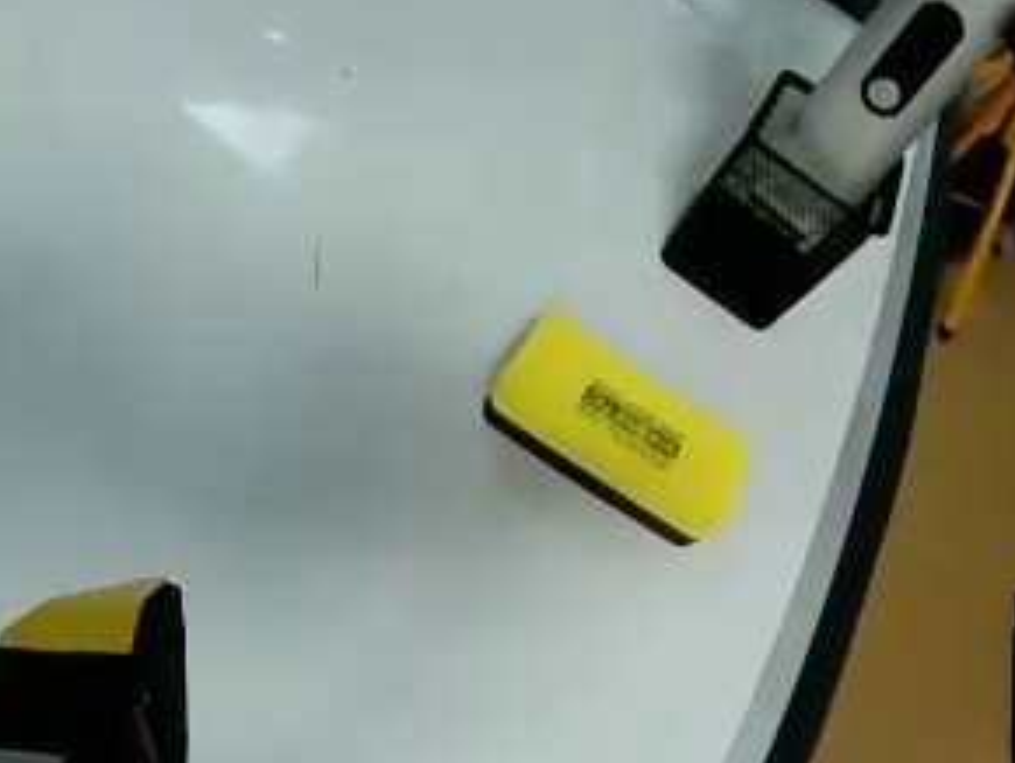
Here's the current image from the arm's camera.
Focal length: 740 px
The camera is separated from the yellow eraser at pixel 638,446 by 11.5 inches.
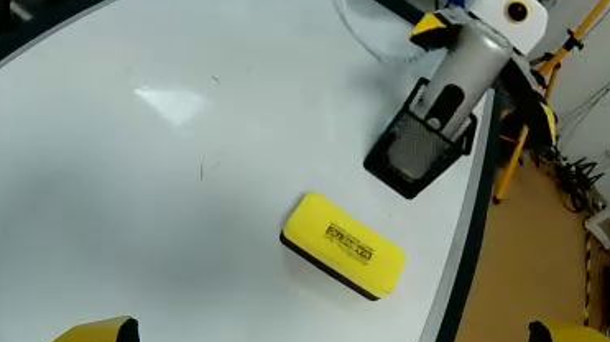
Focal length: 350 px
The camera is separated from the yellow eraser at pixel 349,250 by 11.5 inches.
